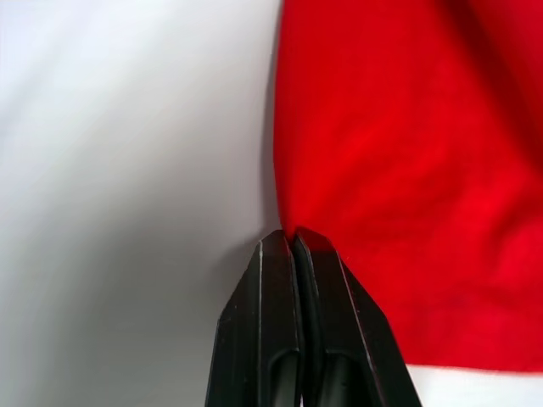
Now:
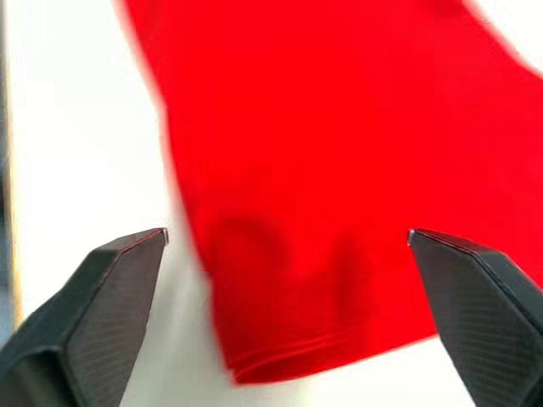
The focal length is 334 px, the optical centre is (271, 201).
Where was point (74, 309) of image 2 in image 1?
on the gripper
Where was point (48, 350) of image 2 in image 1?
on the gripper
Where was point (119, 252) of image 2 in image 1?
on the gripper
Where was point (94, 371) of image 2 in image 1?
on the gripper
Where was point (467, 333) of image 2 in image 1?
on the gripper
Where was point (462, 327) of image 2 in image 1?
on the gripper
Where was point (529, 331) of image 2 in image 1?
on the gripper
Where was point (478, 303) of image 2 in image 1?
on the gripper
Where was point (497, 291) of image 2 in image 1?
on the gripper
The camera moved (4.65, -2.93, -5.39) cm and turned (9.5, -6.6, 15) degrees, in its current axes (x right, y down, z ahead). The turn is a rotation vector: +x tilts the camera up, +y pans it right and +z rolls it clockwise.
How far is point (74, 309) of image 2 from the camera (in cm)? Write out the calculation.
Match in image 1: it moves with the camera, so can't triangulate
Estimated depth ≈ 5.8 cm
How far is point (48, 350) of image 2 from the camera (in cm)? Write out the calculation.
Match in image 1: it moves with the camera, so can't triangulate
Estimated depth ≈ 5.3 cm
